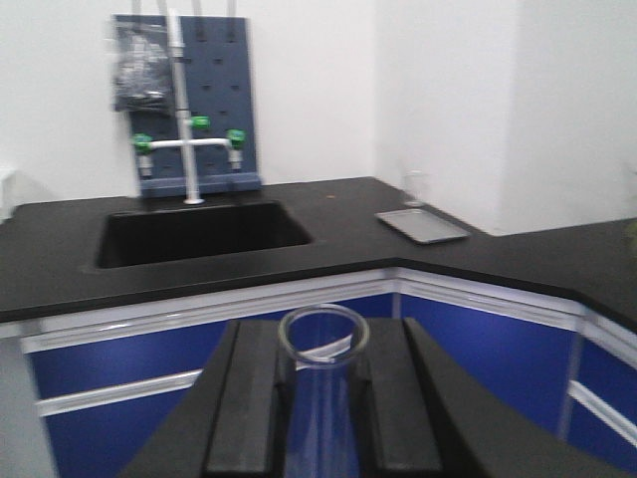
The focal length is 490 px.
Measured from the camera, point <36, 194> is 1.50 metres away.
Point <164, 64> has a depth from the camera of 1.45 metres.
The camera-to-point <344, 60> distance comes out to 1.69 metres.
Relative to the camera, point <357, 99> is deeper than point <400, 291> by 0.59 metres.
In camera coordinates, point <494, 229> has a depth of 1.22 metres.
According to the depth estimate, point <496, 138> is 1.17 metres from the camera.
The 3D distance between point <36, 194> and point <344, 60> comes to 1.07 metres.
